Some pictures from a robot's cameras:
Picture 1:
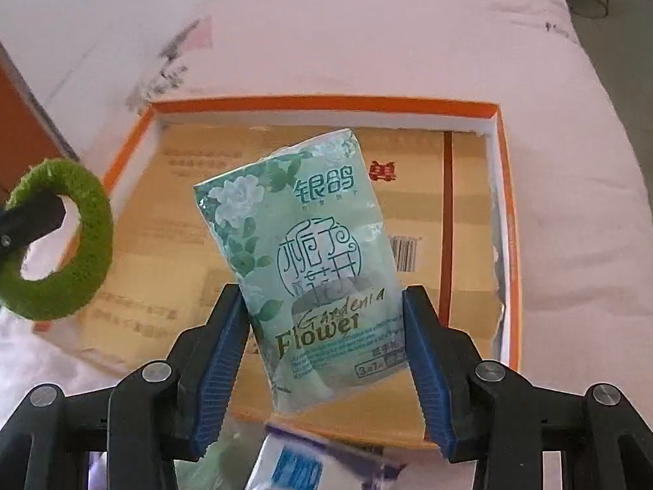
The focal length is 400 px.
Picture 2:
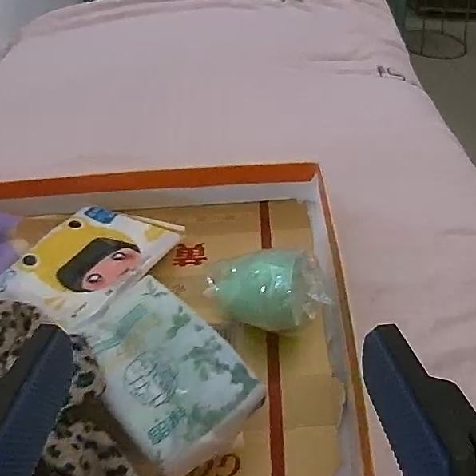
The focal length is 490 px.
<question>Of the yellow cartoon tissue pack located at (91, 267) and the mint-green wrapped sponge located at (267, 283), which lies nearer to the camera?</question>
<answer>mint-green wrapped sponge</answer>
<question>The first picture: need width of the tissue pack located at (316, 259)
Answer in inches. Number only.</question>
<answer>1.8</answer>
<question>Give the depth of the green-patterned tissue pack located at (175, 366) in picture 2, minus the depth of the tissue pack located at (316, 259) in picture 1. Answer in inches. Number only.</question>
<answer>3.0</answer>
